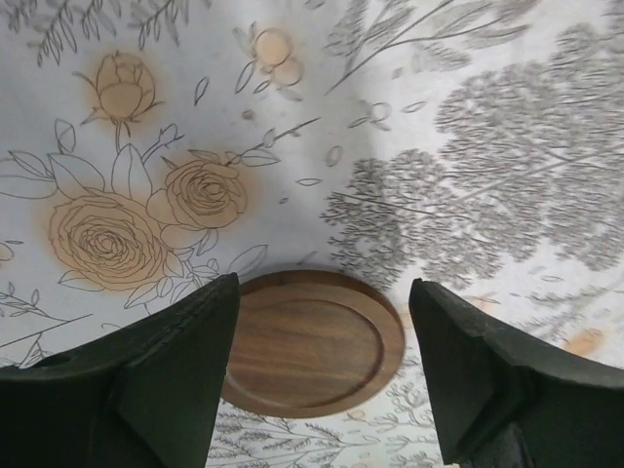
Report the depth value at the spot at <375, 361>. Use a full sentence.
Looking through the camera, the spot at <375, 361> is about 18.5 cm away.

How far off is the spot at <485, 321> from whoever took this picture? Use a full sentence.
The camera depth at the spot at <485, 321> is 9.9 cm.

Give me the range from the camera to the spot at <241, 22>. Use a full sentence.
Looking through the camera, the spot at <241, 22> is about 11.5 cm away.

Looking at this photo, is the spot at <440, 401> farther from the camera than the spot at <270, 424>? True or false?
false

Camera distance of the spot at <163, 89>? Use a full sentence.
The spot at <163, 89> lies at roughly 12.4 cm from the camera.

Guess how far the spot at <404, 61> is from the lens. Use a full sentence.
The depth of the spot at <404, 61> is 12.2 cm.

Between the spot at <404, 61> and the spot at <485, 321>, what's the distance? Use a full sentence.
From the spot at <404, 61> to the spot at <485, 321> it is 7.7 cm.

